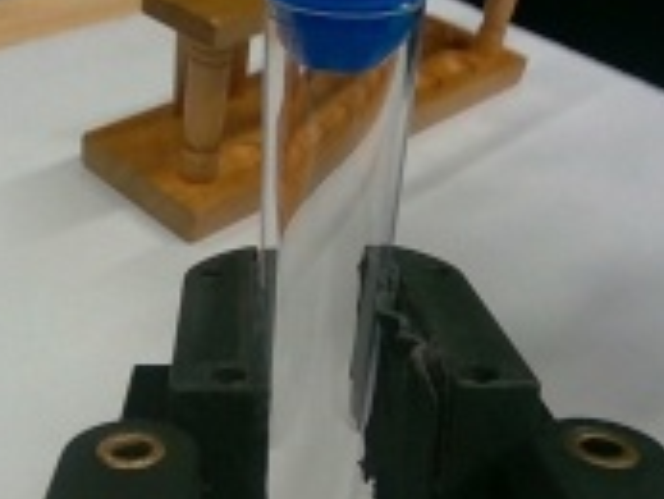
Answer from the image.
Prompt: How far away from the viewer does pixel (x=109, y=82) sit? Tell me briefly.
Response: Somewhere near 39.7 cm.

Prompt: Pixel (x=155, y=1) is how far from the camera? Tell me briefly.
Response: Approximately 27.3 cm.

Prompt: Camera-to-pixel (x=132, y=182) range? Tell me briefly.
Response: Close to 31.9 cm.

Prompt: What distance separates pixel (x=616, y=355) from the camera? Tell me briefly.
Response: Around 30.1 cm.

